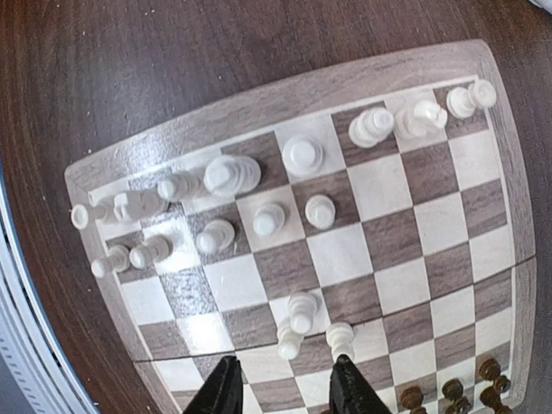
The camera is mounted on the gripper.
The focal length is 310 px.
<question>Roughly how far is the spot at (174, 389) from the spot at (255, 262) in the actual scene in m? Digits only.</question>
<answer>0.118</answer>
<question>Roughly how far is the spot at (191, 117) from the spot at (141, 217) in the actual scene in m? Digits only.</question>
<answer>0.061</answer>
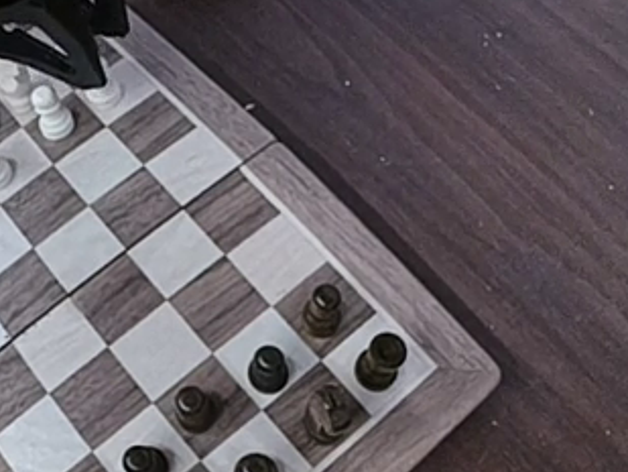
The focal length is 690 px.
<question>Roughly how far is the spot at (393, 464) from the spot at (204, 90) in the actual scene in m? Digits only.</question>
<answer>0.189</answer>
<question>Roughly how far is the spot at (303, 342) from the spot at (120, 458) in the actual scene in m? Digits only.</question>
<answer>0.085</answer>
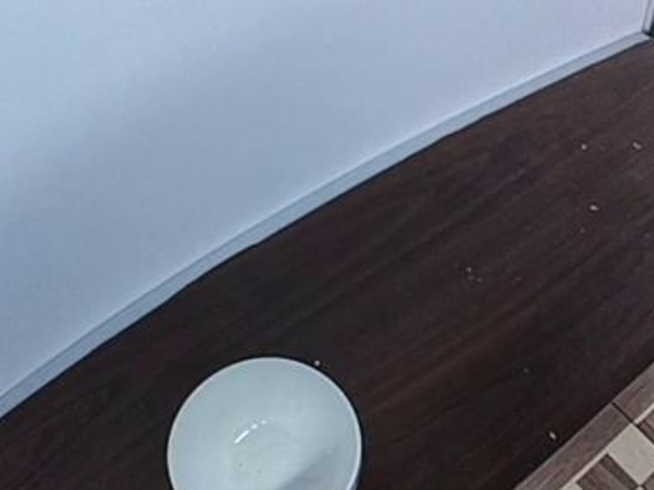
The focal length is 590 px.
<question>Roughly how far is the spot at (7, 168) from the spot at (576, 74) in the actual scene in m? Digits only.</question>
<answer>0.588</answer>
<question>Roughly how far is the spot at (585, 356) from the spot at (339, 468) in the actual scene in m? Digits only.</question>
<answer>0.201</answer>
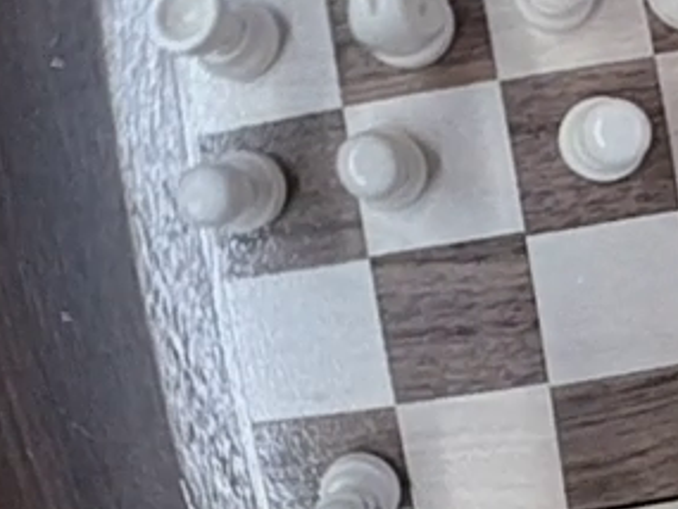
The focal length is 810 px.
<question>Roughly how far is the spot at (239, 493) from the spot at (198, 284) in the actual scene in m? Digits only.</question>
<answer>0.046</answer>
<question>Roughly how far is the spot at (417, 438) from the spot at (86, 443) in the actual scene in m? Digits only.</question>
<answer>0.096</answer>
